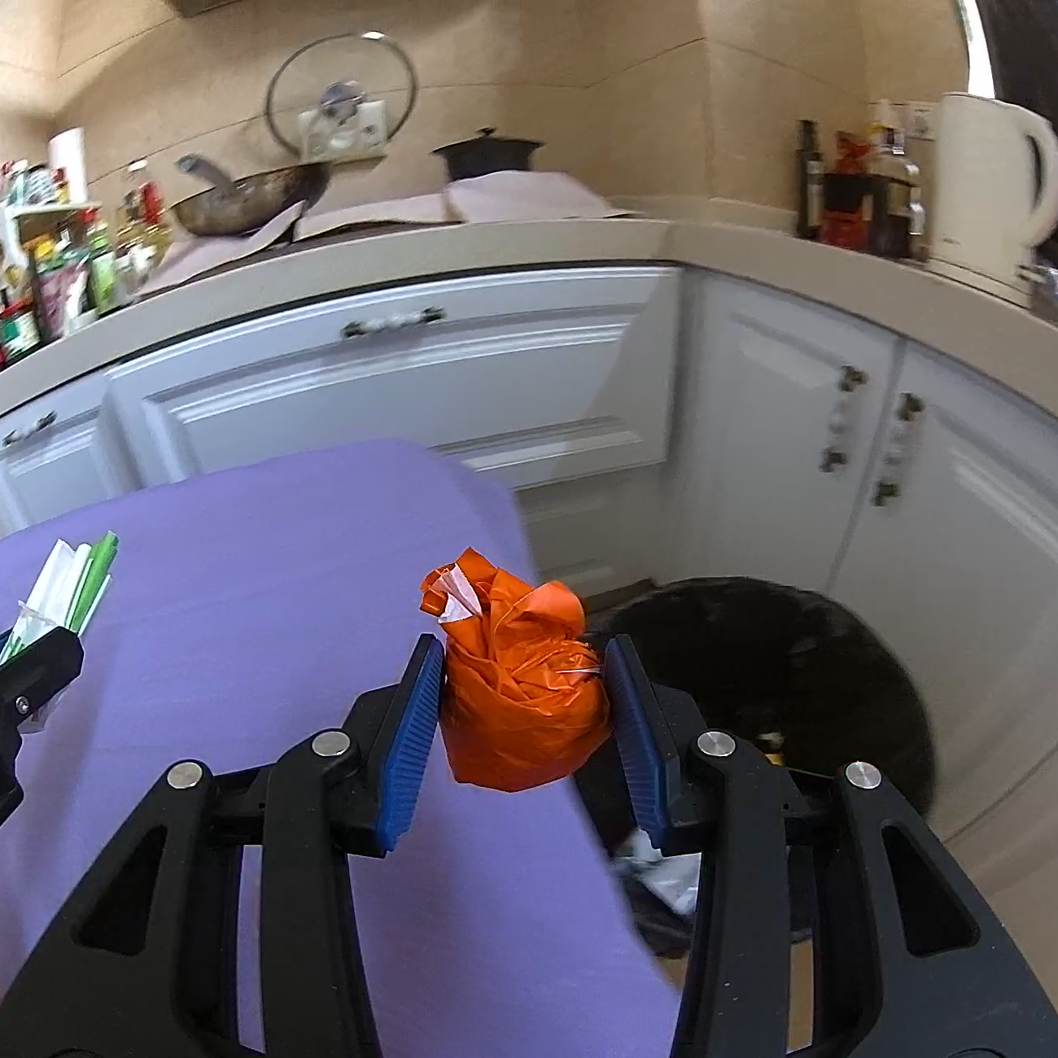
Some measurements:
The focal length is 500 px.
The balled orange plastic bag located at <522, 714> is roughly 3.3 cm across.
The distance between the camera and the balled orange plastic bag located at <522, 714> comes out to 9.8 cm.
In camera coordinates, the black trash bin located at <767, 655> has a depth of 37.0 cm.
